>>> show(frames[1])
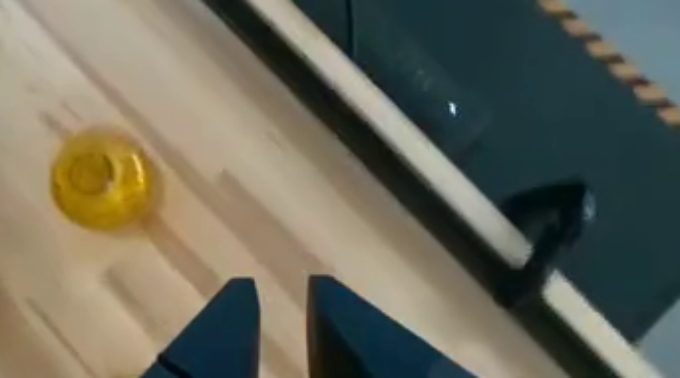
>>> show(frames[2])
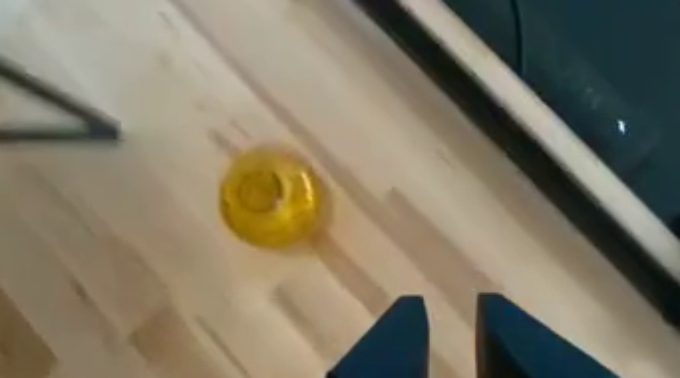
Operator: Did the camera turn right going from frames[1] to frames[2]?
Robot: no
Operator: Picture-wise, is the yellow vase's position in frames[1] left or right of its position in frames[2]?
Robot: left
